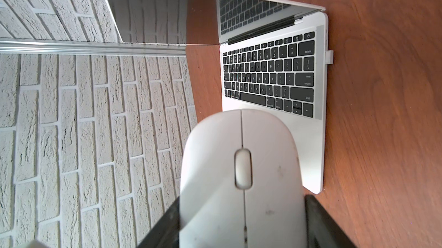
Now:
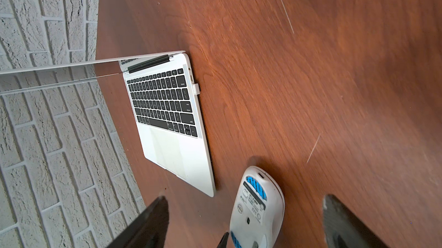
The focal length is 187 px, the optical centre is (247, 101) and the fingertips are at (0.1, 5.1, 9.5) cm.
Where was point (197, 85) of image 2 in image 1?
[332, 52]
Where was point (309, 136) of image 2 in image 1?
out of view
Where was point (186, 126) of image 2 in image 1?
[296, 103]
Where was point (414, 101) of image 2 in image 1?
out of view
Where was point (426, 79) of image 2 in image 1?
out of view
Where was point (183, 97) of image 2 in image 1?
[303, 68]
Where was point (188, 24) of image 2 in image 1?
out of view
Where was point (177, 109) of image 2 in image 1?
[288, 83]
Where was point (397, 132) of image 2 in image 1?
out of view
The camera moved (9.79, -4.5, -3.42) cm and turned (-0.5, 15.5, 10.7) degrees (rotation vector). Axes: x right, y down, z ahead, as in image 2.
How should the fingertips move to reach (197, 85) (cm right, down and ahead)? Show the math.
Same point in image 1: (332, 52)
Lens distortion: small
Corrected for the turn = (332, 52) rotated by (0.5, -15.5, -10.7) degrees = (267, 44)
Disparity in x = 267 − 197 = 70 px
Pixels from centre = 267 − 247 = 20 px
Depth = (focal length × move right − pixels from centre × move ahead) / disparity = (187 × 9.79 − 20 × (-3.42)) / 70 = (1830.73 − (-68.4)) / 70 = 1899.13 / 70 = 27.1 cm
Right of the camera ≈ -7.3 cm
Down from the camera ≈ -2.1 cm
From the fingertips = (right, down, depth) − fingertips = (-7.3, -2.1, 27.1) − (0.1, 5.1, 9.5) = (-7.4, -7.2, 17.6) cm
Would the fingertips close on that exact spot? no
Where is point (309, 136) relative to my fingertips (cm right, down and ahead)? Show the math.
Same point in image 1: out of view, so can't triangulate
Depth by eye ≈ 17.1 cm
Right of the camera ≈ 5.7 cm
Down from the camera ≈ 3.0 cm
From the fingertips = (right, down, depth) − fingertips = (5.7, 3.0, 17.1) − (0.1, 5.1, 9.5) = (5.6, -2.1, 7.6) cm
Would the fingertips close on that exact spot? no
